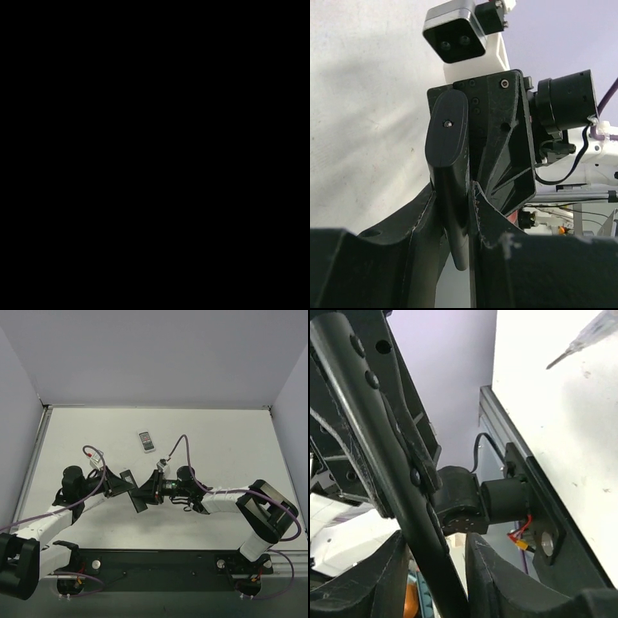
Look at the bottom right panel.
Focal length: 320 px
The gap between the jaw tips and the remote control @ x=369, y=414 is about 69mm.
